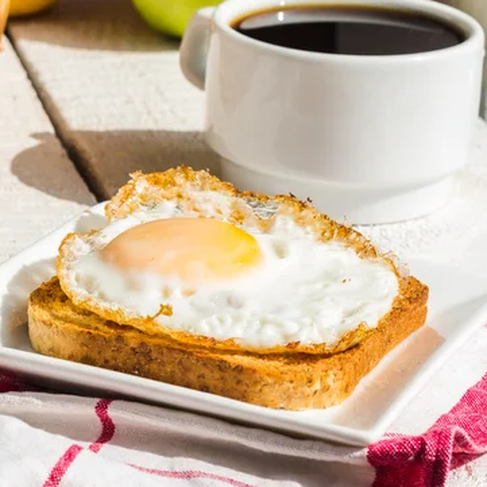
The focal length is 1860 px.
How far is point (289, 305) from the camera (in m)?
0.558
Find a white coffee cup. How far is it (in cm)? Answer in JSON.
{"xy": [336, 108], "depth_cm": 67.8}
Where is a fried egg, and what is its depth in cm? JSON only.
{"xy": [225, 273], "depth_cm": 56.3}
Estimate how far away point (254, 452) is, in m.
0.544
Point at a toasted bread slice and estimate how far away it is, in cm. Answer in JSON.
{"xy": [212, 362], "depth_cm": 54.1}
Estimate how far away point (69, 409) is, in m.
0.555
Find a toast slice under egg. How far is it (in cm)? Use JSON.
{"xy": [220, 354], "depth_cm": 54.4}
